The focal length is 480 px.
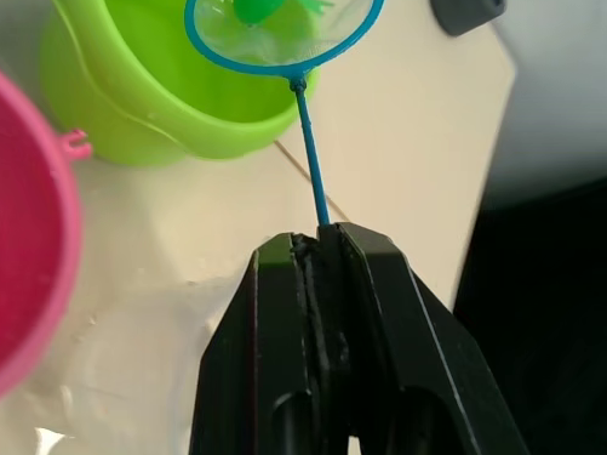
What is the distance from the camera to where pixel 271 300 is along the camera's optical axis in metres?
0.066

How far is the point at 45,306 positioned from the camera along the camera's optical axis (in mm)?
131

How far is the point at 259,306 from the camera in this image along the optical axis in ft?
0.213

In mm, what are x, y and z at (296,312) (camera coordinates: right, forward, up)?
(-1, 64, -11)

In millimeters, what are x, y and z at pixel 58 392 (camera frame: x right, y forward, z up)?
(-103, 194, -70)

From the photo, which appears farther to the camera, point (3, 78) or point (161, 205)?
point (161, 205)

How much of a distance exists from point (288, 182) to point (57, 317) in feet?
0.646

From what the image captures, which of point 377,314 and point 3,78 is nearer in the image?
point 377,314

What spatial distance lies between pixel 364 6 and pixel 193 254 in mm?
148

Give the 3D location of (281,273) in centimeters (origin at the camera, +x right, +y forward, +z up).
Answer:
(-0.3, 7.1, -0.7)

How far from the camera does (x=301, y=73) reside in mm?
174

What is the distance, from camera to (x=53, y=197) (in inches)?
5.56

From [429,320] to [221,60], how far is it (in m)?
0.136

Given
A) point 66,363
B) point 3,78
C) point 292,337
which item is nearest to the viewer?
point 292,337

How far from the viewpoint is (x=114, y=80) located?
16.2cm

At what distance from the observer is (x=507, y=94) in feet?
2.066

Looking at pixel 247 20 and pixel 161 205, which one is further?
pixel 161 205

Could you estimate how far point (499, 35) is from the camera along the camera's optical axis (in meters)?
0.611

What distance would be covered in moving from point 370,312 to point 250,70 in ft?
0.418

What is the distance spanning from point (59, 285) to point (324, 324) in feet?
0.321

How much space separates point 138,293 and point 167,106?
9.8 centimetres

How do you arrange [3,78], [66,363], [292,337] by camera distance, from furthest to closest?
[66,363] → [3,78] → [292,337]

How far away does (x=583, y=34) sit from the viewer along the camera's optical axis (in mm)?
570
